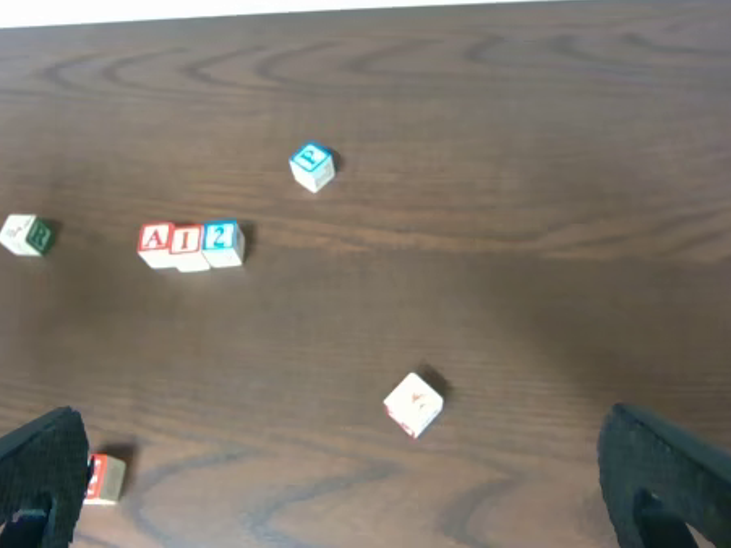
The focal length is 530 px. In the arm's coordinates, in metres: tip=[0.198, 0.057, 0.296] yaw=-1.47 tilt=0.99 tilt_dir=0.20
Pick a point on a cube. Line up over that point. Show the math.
Cube: at (313, 159)
Where the gripper would land: (405, 545)
Error right in the picture ≈ -0.065 m
Error up in the picture ≈ 0.316 m
Picture right, in the arm's axes = (cos(yaw), sin(yaw)) = (cos(-1.47), sin(-1.47)) = (0.101, -0.995)
Picture up, in the arm's axes = (-sin(yaw), cos(yaw)) = (0.995, 0.101)
Move = error right × picture right + error up × picture up = -0.065 × (0.101, -0.995) + 0.316 × (0.995, 0.101) = (0.308, 0.097) m
Goal = tip + move = (0.198, 0.057) + (0.308, 0.097) = (0.506, 0.154) m
Length of the move = √(0.308² + 0.097²) = 0.323 m
Lined up to begin with (within 0.02 m)? 0.323 ≥ 0.02, so no
